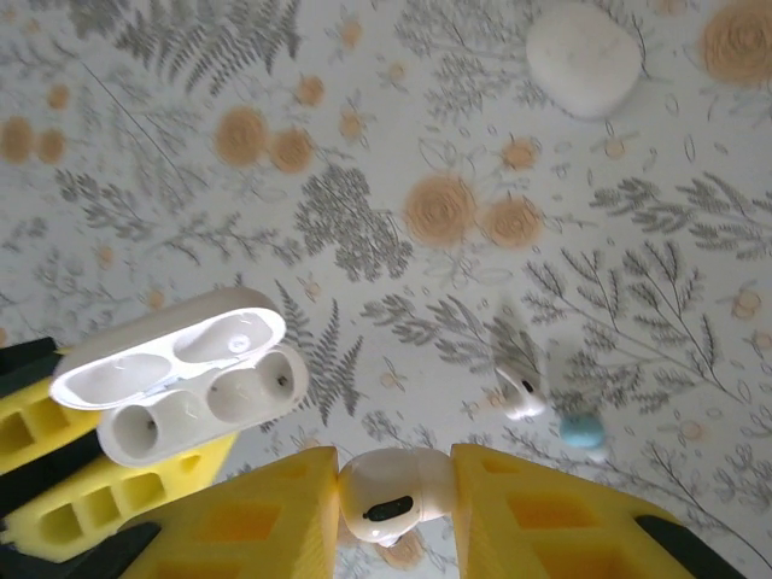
Side to side, the width of the open case at (181, 384) is about 52 mm.
The white pebble-like case at (584, 58) appears at a camera distance of 227 mm.
In the real scene, the glossy white earbud at (404, 497) and the white pebble-like case at (584, 58) are separated by 227 mm, point to point.
